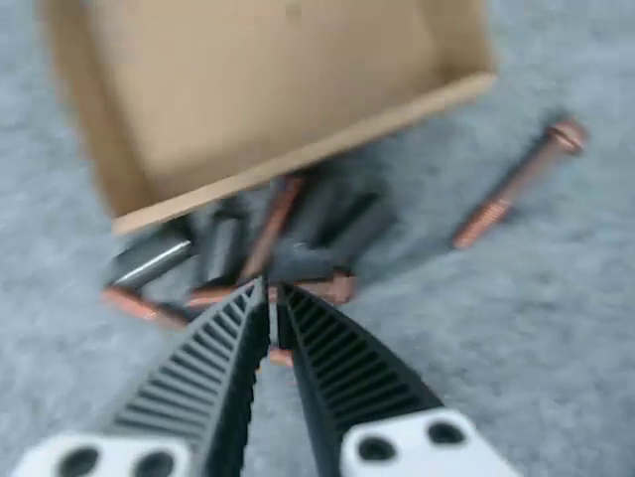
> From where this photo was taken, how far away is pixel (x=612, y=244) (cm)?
19.5 centimeters.
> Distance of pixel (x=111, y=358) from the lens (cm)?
22.6 centimeters.
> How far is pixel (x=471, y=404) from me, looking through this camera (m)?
0.210 meters.
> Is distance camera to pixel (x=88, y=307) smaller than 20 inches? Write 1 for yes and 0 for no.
1
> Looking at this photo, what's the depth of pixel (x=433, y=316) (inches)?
8.1 inches.
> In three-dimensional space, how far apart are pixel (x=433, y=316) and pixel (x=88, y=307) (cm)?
16.9 centimeters.
